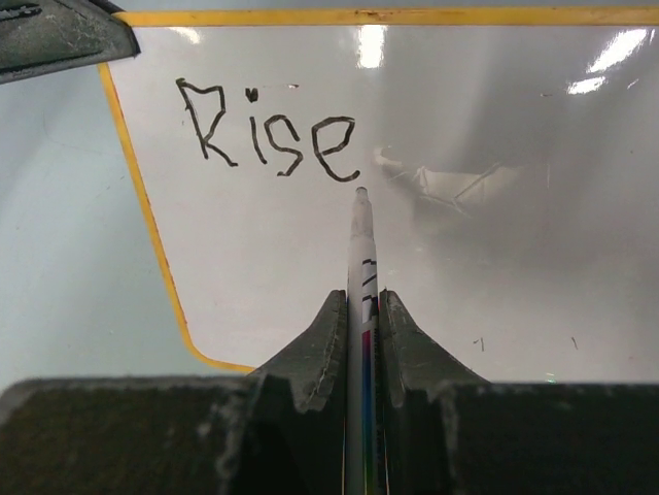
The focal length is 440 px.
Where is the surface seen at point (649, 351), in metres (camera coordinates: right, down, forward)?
(0.160, 0.052, 0.207)

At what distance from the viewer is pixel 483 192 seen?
0.630 ft

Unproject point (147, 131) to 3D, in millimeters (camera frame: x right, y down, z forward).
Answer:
(-89, -57, 225)

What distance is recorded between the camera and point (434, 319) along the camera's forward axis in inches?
9.22

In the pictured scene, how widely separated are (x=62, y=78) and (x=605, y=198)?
1.648 feet

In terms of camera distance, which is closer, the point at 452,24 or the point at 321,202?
the point at 452,24

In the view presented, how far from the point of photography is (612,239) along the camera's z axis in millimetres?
186

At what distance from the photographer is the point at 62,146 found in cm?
43.5

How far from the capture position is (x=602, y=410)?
0.031 meters

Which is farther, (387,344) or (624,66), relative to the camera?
(624,66)

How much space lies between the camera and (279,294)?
0.256 meters

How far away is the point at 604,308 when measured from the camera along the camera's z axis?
20.3 cm

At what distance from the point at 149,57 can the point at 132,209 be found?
21.3 cm

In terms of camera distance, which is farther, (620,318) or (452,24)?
(620,318)

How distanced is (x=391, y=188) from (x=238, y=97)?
80mm

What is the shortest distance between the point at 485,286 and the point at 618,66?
11.0cm

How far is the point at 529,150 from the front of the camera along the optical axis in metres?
0.177
